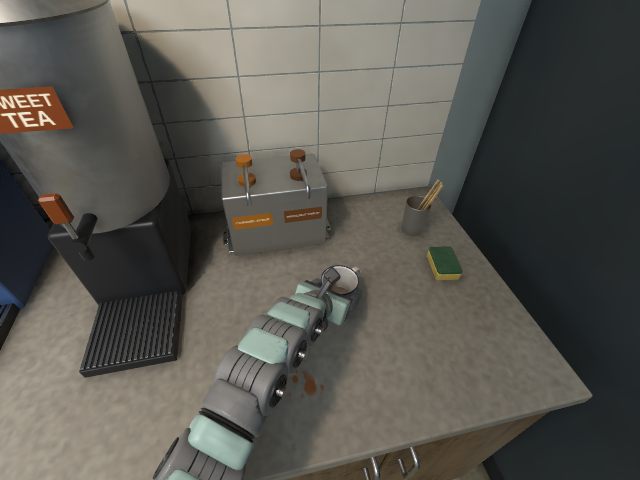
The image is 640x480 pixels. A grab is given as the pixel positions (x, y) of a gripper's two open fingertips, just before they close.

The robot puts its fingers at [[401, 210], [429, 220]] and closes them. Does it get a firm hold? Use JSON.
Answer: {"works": true}

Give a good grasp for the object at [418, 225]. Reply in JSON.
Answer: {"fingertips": [[399, 212], [430, 221]]}

